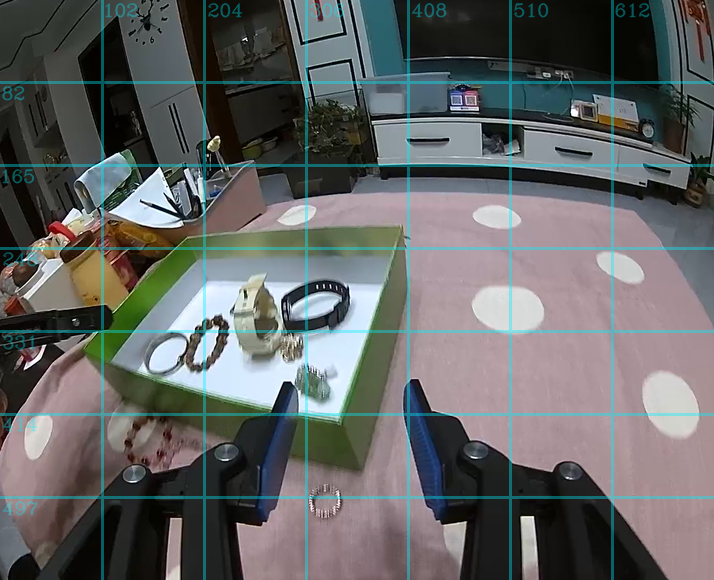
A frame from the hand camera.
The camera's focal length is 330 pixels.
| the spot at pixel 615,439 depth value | 6.6 inches. |
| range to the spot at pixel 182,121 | 89.7 inches. |
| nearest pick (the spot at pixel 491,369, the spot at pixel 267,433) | The spot at pixel 267,433. |
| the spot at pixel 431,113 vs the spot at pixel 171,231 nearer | The spot at pixel 171,231. |
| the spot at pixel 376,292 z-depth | 13.6 inches. |
